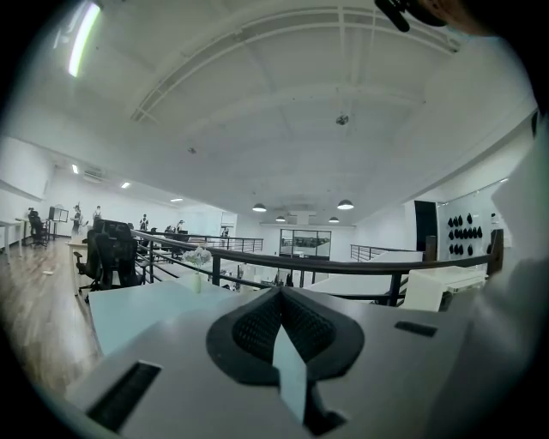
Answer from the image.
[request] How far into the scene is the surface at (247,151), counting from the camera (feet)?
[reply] 10.8 feet.
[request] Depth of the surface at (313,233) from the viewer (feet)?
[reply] 24.8 feet.
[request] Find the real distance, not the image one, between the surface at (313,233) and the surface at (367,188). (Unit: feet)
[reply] 13.4 feet.
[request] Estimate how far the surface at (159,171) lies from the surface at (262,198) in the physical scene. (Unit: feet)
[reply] 14.3 feet.
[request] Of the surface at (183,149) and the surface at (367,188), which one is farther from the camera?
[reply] The surface at (367,188).
